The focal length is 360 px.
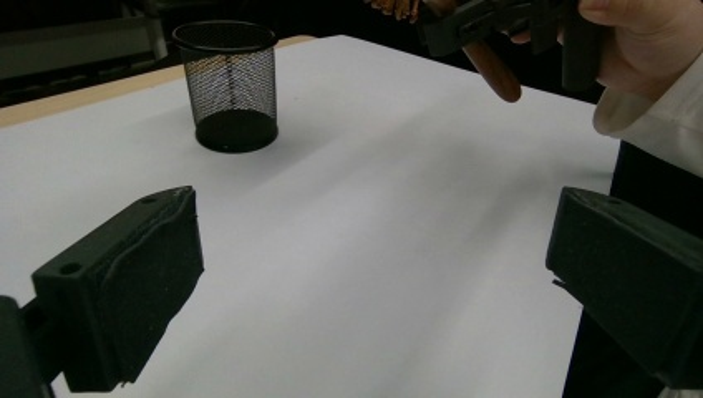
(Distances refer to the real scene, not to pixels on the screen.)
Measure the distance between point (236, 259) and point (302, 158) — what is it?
0.137 meters

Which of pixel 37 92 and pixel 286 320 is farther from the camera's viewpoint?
pixel 37 92

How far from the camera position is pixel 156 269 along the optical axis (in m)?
0.071

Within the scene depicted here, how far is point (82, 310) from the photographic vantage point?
5.6 centimetres

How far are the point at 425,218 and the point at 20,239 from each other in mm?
292

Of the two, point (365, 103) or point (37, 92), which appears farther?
point (37, 92)

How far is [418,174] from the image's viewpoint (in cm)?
34.8

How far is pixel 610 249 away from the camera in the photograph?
7.5 centimetres

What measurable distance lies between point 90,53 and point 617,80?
6.154ft

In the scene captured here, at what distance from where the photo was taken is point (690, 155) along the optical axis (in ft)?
0.900

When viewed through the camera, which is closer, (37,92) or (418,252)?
(418,252)

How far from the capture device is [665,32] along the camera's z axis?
227 millimetres

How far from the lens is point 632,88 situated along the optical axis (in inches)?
10.85

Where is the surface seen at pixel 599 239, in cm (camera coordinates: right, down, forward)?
(5.4, 0.9, 7.7)

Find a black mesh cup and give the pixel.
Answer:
(231,82)

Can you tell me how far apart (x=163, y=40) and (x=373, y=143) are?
174.0 centimetres

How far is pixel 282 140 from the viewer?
37.5cm

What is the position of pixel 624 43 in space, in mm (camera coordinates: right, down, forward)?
(188, -107, 246)
